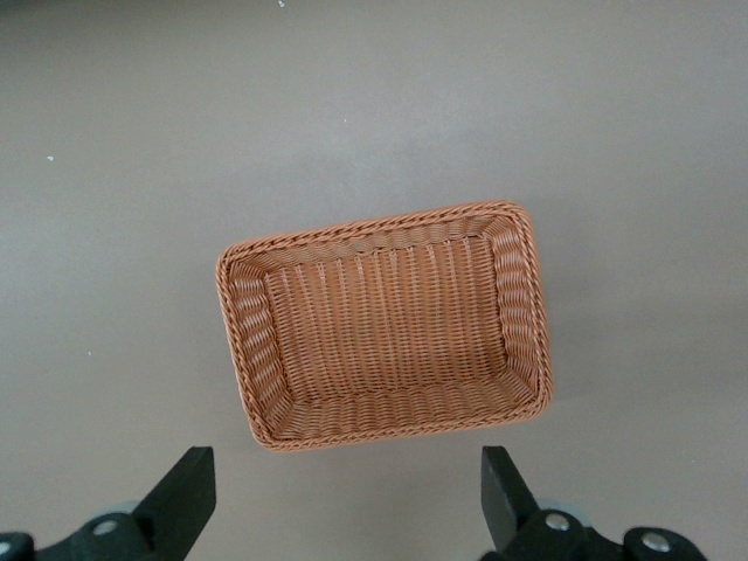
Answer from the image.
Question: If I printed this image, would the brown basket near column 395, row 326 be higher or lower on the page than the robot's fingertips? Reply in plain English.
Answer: The brown basket near column 395, row 326 is higher in the image.

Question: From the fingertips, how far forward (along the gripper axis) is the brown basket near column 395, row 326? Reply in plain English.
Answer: Projected onto the approach axis, the distance from the fingertips to the brown basket near column 395, row 326 comes to 38.3 cm.

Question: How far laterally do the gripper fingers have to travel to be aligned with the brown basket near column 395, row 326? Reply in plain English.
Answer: The off-center distance of the brown basket near column 395, row 326 from the gripper centerline is 3.1 cm to the right.

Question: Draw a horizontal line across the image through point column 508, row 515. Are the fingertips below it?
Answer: No.

